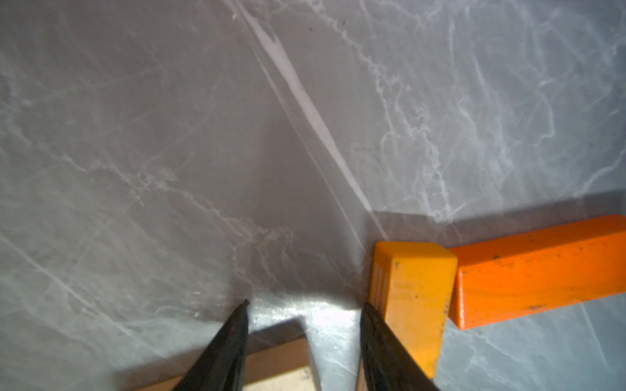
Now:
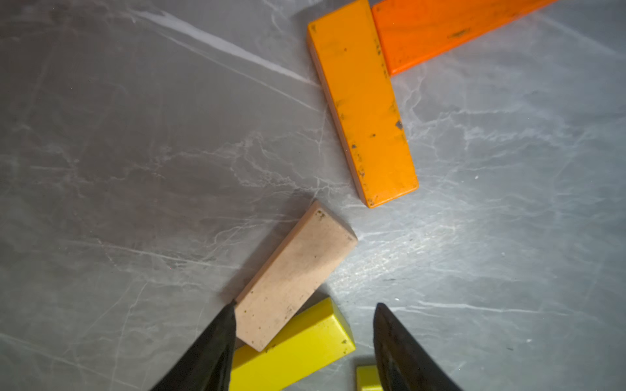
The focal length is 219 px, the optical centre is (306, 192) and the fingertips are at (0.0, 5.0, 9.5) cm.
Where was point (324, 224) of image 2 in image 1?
[302, 386]
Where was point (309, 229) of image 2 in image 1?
[283, 382]
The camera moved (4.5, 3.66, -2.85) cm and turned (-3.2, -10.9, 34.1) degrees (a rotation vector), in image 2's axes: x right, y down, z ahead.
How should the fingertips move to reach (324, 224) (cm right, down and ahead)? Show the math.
Match in image 1: (302, 386)
Lens distortion: small
With the camera's turn undone = (302, 386) rotated by (3.2, 10.9, -34.1) degrees = (450, 334)
Disparity in x = 450 - 324 = 126 px
Pixels from centre = 450 - 306 = 144 px
Depth = (focal length * move right - pixels from centre * move ahead) / disparity = (219 * 4.5 - 144 * (-2.85)) / 126 = (985.5 - (-410.4)) / 126 = 1395.9 / 126 = 11.1 cm
Right of the camera = (x - centre x) * depth / focal length = (324 - 306) * 11.1 / 219 = 0.9 cm
Down from the camera = (y - centre y) * depth / focal length = (224 - 192) * 11.1 / 219 = 1.6 cm
From the fingertips = (right, down, depth) - fingertips = (0.9, 1.6, 11.1) - (0.0, 5.0, 9.5) = (0.9, -3.4, 1.6) cm
Between the fingers? no
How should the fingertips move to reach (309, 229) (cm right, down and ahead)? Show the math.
Match in image 1: (283, 382)
Lens distortion: small
With the camera's turn undone = (283, 382) rotated by (3.2, 10.9, -34.1) degrees = (430, 339)
Disparity in x = 430 - 309 = 121 px
Pixels from centre = 430 - 306 = 124 px
Depth = (focal length * move right - pixels from centre * move ahead) / disparity = (219 * 4.5 - 124 * (-2.85)) / 121 = (985.5 - (-353.4)) / 121 = 1338.9 / 121 = 11.1 cm
Right of the camera ~ 0.2 cm
Down from the camera ~ 1.7 cm
From the fingertips = (right, down, depth) - fingertips = (0.2, 1.7, 11.1) - (0.0, 5.0, 9.5) = (0.2, -3.3, 1.6) cm
Between the fingers? no
